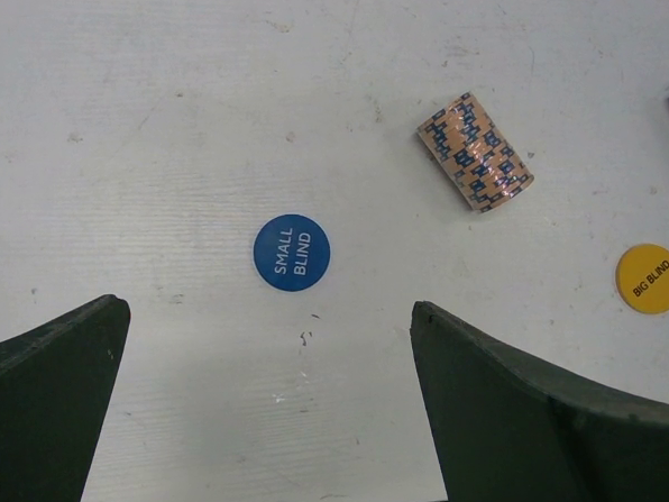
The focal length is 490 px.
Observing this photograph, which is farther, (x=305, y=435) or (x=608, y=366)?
(x=608, y=366)

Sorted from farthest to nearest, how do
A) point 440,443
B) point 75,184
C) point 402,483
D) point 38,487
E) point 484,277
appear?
point 484,277, point 402,483, point 75,184, point 440,443, point 38,487

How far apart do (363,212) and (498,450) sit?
0.24 meters

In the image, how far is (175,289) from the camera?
0.29m

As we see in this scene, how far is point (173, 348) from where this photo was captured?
0.29m

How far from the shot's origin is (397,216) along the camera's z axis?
32.8 cm

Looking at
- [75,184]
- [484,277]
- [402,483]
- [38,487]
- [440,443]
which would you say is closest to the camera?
[38,487]

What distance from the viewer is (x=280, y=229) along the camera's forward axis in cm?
31.0

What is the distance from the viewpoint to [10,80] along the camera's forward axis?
0.939 ft

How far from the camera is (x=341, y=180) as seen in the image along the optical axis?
0.32 metres

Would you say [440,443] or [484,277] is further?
[484,277]

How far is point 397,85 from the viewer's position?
337 mm

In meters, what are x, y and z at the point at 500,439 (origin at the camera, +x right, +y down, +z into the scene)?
(0.029, 0.034, 0.090)

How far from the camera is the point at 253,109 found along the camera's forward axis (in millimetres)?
315

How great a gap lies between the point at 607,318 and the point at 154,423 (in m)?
0.31

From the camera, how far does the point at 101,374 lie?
0.406ft

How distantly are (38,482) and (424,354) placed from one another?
3.82 inches

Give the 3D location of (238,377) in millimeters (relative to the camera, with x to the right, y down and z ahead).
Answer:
(-60, 79, 297)

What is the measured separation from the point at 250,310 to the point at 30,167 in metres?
0.16

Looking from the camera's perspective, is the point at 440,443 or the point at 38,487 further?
the point at 440,443

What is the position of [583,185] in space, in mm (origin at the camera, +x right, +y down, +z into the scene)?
(172, -45, 356)

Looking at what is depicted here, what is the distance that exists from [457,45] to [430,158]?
8.5 centimetres

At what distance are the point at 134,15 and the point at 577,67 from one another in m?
0.31
